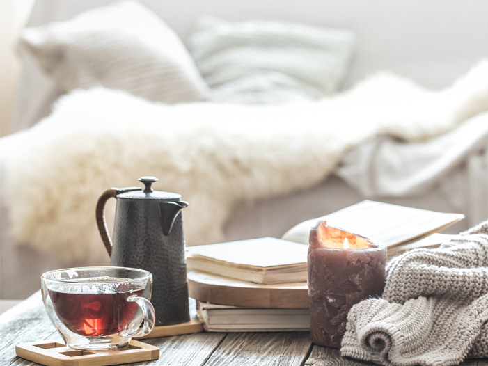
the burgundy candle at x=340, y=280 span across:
70 millimetres
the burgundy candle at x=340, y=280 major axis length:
105 millimetres
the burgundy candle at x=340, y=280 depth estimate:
842 millimetres
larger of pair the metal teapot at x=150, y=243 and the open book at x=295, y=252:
The open book
